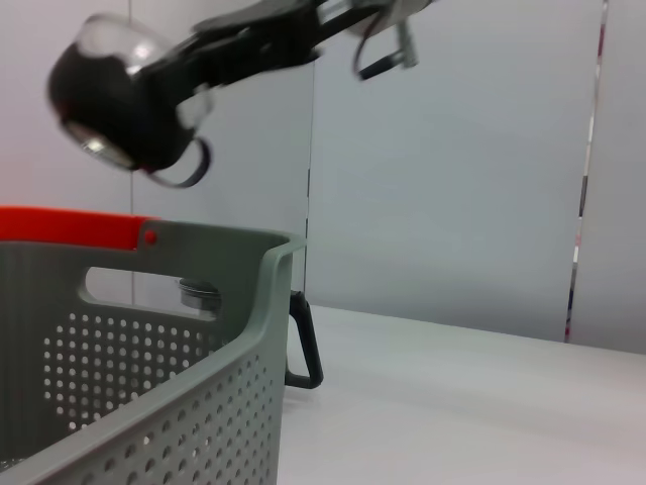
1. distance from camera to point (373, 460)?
48.9 cm
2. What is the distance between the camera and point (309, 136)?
92.9 cm
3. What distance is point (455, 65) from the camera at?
85.3 cm
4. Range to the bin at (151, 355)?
41.9 cm
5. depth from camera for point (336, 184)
93.0 cm
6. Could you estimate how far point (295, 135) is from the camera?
89.4 cm
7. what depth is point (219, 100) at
70.9 cm
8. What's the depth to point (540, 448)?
52.3 cm
